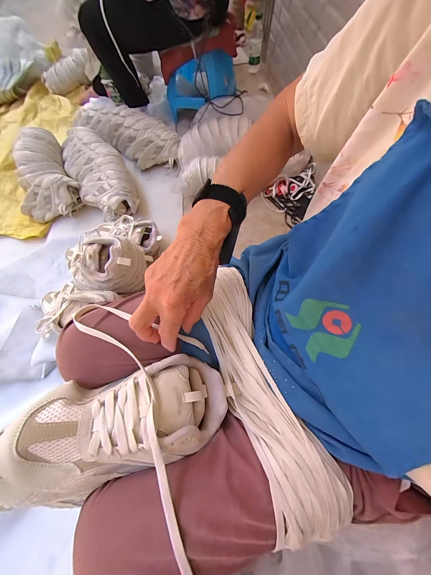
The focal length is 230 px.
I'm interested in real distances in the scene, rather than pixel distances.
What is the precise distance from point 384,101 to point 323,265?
0.13 meters

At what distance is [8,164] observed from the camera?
107.8 cm

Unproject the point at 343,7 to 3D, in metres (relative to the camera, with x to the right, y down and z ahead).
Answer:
(0.396, -0.866, 0.722)

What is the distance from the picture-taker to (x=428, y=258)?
0.504 ft

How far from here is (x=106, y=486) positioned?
242 millimetres

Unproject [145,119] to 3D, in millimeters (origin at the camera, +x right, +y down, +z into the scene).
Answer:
(-299, -721, 1001)

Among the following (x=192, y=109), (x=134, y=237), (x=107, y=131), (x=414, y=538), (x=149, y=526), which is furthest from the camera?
(x=192, y=109)

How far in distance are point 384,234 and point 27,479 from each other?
36.9cm

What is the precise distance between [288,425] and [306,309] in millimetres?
136

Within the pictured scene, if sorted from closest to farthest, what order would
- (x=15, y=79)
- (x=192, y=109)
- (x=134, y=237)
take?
(x=134, y=237), (x=192, y=109), (x=15, y=79)

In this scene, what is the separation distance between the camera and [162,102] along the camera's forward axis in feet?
3.81

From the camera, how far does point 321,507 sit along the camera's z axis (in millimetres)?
239

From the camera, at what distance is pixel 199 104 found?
117.2 centimetres

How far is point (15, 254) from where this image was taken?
88.9 cm

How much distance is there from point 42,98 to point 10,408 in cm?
167.6

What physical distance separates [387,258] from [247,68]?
1778 mm

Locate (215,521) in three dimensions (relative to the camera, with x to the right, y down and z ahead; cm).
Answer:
(0.0, 21.7, 21.6)

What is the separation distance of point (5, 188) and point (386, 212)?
140.8 cm

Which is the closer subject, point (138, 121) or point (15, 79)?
point (138, 121)

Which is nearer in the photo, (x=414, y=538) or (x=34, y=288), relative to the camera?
(x=414, y=538)

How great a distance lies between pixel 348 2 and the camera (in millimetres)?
708

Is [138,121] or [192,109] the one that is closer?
[138,121]

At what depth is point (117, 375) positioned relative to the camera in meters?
0.28
